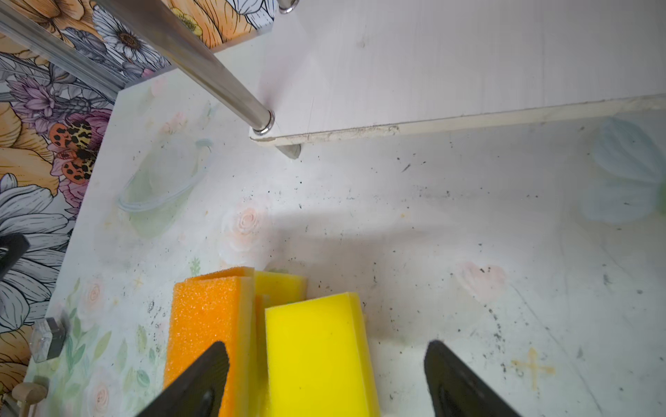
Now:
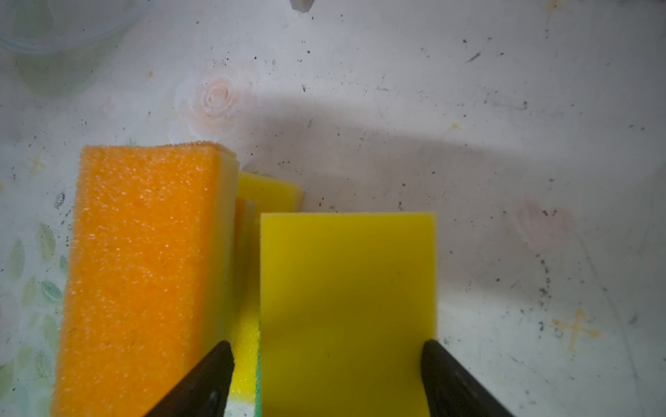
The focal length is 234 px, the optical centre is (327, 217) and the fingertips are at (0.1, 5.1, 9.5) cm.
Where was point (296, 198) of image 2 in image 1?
[301, 284]
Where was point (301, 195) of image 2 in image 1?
[305, 282]
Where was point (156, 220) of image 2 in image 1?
[210, 321]
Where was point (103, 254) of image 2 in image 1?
[184, 344]
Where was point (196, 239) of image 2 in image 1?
[230, 329]
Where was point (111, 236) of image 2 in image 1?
[188, 333]
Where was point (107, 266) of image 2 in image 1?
[185, 351]
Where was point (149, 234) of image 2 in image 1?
[206, 329]
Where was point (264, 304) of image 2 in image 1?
[270, 374]
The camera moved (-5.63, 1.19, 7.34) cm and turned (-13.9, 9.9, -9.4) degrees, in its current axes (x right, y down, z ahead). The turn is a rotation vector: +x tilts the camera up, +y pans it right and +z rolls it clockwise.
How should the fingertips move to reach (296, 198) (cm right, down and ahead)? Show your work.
In image 1: (301, 284)
Lens distortion: small
Corrected for the turn = (301, 284) rotated by (13.9, -9.9, 9.4) degrees = (254, 219)
Disparity in x = 254 - 296 = -42 px
Pixels from centre = 254 - 327 = -73 px
Depth = (focal length × move right - pixels from centre × move ahead) / disparity = (234 × (-5.63) - (-73) × 7.34) / (-42) = (-1317.42 - (-535.82)) / (-42) = -781.6 / (-42) = 18.6 cm
Right of the camera = (x - centre x) × depth / focal length = (296 - 327) × 18.6 / 234 = -2.5 cm
Down from the camera = (y - centre y) × depth / focal length = (198 - 217) × 18.6 / 234 = -1.5 cm
From the fingertips = (right, down, depth) - fingertips = (-2.5, -1.5, 18.6) - (0.1, 5.1, 9.5) = (-2.6, -6.6, 9.1) cm
Would the fingertips close on that exact spot? no
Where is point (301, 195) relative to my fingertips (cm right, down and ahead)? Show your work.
In image 1: (305, 282)
Lens distortion: small
Corrected for the turn = (305, 282) rotated by (13.9, -9.9, 9.4) degrees = (259, 217)
Disparity in x = 259 - 301 = -42 px
Pixels from centre = 259 - 327 = -68 px
Depth = (focal length × move right - pixels from centre × move ahead) / disparity = (234 × (-5.63) - (-68) × 7.34) / (-42) = (-1317.42 - (-499.12)) / (-42) = -818.3 / (-42) = 19.5 cm
Right of the camera = (x - centre x) × depth / focal length = (301 - 327) × 19.5 / 234 = -2.2 cm
Down from the camera = (y - centre y) × depth / focal length = (195 - 217) × 19.5 / 234 = -1.8 cm
From the fingertips = (right, down, depth) - fingertips = (-2.2, -1.8, 19.5) - (0.1, 5.1, 9.5) = (-2.3, -6.9, 10.0) cm
Would the fingertips close on that exact spot? no
